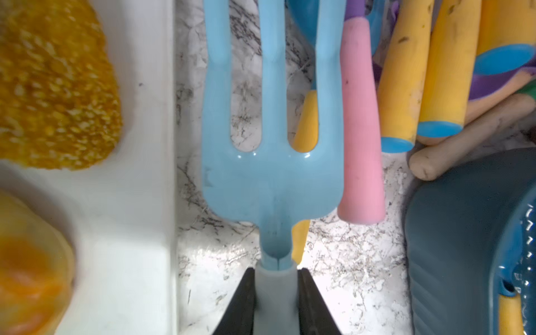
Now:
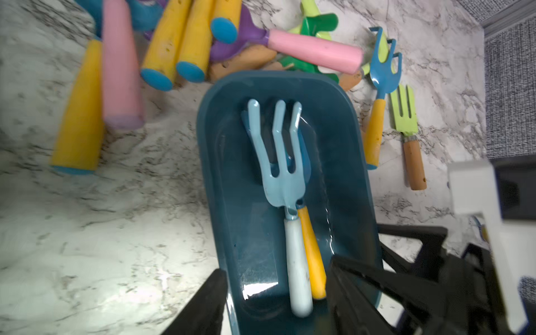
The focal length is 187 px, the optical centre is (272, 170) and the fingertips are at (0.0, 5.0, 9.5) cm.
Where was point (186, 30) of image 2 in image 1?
[440, 60]
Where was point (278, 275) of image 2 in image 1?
out of view
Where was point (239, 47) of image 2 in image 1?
[504, 80]
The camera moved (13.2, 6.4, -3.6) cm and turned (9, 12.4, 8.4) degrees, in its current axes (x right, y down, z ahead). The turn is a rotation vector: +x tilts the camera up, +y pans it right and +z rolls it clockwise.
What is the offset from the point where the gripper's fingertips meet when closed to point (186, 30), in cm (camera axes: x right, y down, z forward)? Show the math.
Same point in image 1: (440, 60)
Lens distortion: small
Without the rotation = (440, 60) rotated by (-9, -12.4, -8.4) degrees = (358, 92)
Disparity in x = 358 - 186 = 172 px
Pixels from centre = 358 - 272 = 86 px
Depth = (focal length × move right - pixels from centre × move ahead) / disparity = (187 × 13.2 - 86 × (-3.6)) / 172 = (2468.4 - (-309.6)) / 172 = 2778 / 172 = 16.2 cm
Right of the camera ≈ -7.5 cm
Down from the camera ≈ -11.4 cm
From the fingertips = (right, down, depth) - fingertips = (-7.5, -11.4, 16.2) - (0.0, 5.0, 9.5) = (-7.5, -16.4, 6.7) cm
Would closing now pinch that exact spot? no
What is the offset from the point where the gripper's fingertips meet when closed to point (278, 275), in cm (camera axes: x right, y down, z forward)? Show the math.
Same point in image 1: out of view, so can't triangulate
Depth by eye ≈ 20.8 cm
Right of the camera ≈ 0.6 cm
Down from the camera ≈ 10.9 cm
From the fingertips = (right, down, depth) - fingertips = (0.6, 10.9, 20.8) - (0.0, 5.0, 9.5) = (0.6, 5.9, 11.3) cm
Would closing now pinch that exact spot? no
